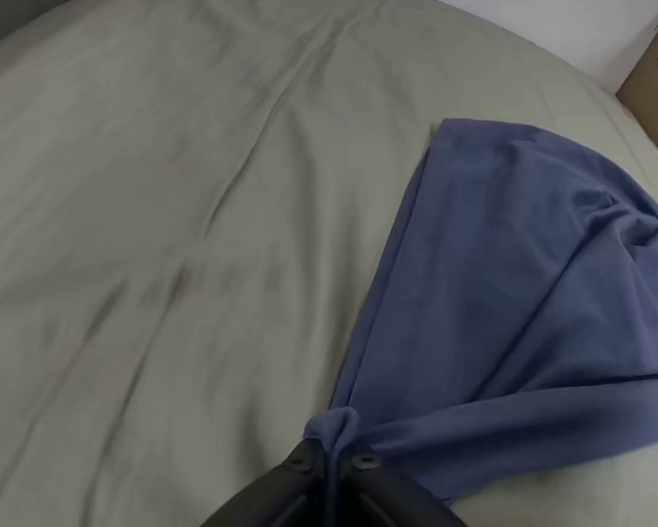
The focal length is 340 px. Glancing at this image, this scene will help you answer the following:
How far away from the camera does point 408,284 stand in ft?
0.513

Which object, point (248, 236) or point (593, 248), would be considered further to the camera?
point (593, 248)

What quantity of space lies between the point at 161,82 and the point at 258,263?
0.186m

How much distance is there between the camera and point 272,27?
314 millimetres

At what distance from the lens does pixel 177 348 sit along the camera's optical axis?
0.118 meters

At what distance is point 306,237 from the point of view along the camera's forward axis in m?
0.158

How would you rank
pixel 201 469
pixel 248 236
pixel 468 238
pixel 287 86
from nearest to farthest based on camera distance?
1. pixel 201 469
2. pixel 248 236
3. pixel 468 238
4. pixel 287 86

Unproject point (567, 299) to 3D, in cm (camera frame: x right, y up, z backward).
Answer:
(13.7, -1.7, -16.5)

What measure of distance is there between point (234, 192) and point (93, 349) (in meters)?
0.098

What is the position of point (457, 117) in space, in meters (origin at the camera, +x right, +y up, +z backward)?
(0.108, 0.126, -0.262)

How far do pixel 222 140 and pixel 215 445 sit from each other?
162 mm

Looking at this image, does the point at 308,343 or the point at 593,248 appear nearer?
the point at 308,343

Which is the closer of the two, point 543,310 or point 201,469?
point 201,469

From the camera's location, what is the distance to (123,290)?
4.95 inches

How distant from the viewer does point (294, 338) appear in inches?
5.10

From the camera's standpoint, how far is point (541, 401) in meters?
0.119

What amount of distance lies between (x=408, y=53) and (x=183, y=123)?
273 mm

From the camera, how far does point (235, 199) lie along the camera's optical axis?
163 millimetres

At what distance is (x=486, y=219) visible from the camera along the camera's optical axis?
19.7 centimetres

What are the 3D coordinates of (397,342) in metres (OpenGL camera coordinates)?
(0.029, -0.033, -0.138)

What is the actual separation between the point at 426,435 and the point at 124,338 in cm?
12.2

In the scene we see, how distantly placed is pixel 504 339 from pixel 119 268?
0.594ft

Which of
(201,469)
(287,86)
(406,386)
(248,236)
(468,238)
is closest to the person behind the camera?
(201,469)
